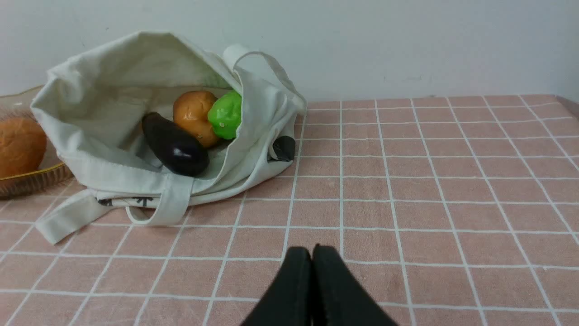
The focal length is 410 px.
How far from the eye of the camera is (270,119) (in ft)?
1.386

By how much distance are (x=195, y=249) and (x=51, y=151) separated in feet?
0.806

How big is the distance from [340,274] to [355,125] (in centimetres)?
43.9

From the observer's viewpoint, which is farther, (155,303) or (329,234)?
(329,234)

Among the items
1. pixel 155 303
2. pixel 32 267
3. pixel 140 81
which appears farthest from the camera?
pixel 140 81

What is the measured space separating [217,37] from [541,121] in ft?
1.378

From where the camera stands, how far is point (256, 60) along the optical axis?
1.621 feet

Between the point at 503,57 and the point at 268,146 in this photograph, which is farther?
the point at 503,57

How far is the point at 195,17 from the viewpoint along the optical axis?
1.726ft

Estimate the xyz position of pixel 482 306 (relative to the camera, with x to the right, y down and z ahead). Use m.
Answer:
(0.129, 0.095, 0.289)

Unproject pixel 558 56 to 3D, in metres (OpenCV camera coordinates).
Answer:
(0.337, -0.147, 0.533)

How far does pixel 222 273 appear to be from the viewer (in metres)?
0.327

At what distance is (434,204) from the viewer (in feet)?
1.262

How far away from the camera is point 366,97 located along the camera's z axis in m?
0.583

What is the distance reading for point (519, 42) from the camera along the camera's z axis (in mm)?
525

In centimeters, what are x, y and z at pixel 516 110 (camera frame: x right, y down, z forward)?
(28.0, -7.7, 52.9)

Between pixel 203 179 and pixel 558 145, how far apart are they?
38.6cm

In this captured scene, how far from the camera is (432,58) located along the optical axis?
543 mm

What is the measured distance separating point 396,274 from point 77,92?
33.1 centimetres

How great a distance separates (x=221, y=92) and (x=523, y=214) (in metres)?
0.342

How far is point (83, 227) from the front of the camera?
1.259 feet

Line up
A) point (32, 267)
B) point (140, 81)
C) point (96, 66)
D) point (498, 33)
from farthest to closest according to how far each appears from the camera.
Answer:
point (498, 33) > point (140, 81) > point (96, 66) > point (32, 267)

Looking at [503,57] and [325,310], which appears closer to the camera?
[325,310]
